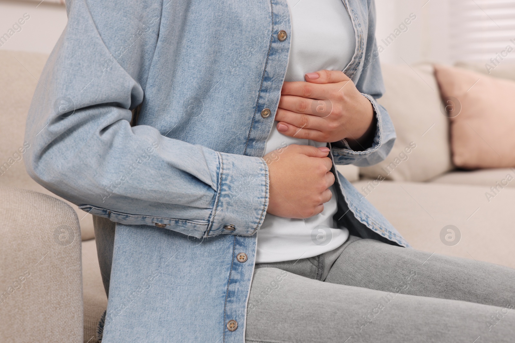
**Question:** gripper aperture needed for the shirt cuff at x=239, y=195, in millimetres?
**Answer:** About 66 mm across.

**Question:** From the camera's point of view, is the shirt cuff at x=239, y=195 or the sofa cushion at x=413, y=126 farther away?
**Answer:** It would be the sofa cushion.

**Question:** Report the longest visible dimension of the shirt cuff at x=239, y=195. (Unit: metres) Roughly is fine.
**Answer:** Around 0.10 m, longest side.

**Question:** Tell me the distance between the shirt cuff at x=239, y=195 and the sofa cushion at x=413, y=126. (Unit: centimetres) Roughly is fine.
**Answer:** Best guess: 122 cm.

